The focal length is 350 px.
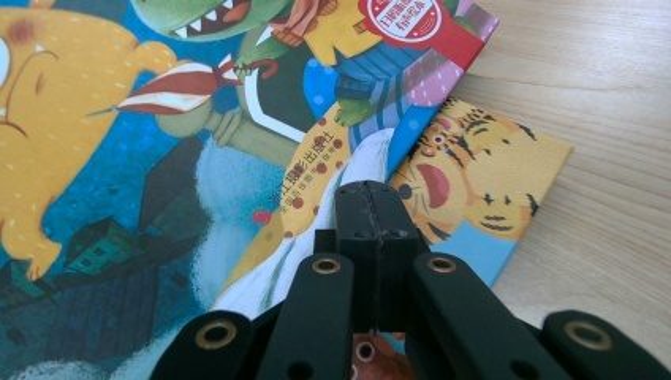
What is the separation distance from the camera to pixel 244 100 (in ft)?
0.339

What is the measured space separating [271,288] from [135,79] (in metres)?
0.074

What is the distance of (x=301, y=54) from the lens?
11.3 centimetres

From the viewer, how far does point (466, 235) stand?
10.7cm

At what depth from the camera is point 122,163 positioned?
0.094m

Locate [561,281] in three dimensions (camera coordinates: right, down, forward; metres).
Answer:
(0.076, 0.031, 0.114)

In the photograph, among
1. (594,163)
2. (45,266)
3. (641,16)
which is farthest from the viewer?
(641,16)

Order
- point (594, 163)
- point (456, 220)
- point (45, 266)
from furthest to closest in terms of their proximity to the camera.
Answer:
point (594, 163) > point (456, 220) > point (45, 266)

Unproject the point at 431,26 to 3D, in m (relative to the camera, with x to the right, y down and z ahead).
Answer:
(0.036, -0.061, 0.128)

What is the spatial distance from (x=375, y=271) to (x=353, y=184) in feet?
0.097

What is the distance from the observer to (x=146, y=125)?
0.098 metres

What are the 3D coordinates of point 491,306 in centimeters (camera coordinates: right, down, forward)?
(2.6, 1.9, 5.6)

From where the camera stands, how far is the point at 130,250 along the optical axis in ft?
0.289

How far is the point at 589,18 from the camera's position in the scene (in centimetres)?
17.0

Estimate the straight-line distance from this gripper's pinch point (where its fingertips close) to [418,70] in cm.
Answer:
5.2

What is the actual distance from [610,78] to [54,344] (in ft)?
0.711

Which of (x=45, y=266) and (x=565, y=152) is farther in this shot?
(x=565, y=152)

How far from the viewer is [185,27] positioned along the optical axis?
4.39 inches

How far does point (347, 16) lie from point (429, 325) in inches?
4.22

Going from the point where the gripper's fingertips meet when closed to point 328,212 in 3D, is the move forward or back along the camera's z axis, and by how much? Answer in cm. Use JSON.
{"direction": "back", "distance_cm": 1.9}

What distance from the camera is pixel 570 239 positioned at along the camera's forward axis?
0.120 m

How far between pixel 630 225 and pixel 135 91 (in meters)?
0.168

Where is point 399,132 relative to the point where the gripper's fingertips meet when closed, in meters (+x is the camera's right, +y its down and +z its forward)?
(0.014, -0.027, 0.009)

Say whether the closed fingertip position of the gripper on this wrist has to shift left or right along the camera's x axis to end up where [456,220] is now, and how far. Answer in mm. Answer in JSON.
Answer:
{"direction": "right", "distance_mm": 30}

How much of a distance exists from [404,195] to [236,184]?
56mm

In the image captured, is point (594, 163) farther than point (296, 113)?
Yes
